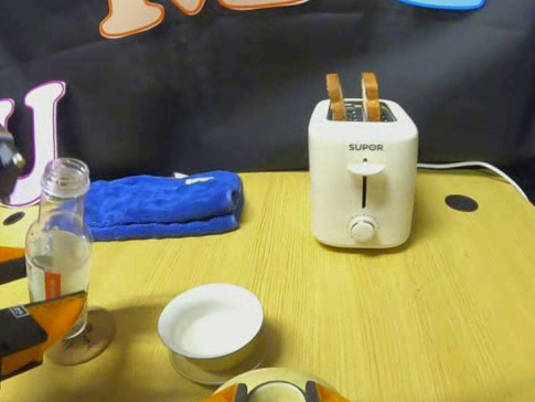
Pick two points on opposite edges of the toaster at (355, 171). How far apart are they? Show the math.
Physical size ~ 11.9 cm
Edge pixels: (308, 170), (415, 174)
Size in pixels = sqrt((415 - 308)**2 + (174 - 170)**2) = 107 px
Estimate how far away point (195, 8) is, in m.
0.474
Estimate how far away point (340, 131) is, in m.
0.354
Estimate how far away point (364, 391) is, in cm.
25.3
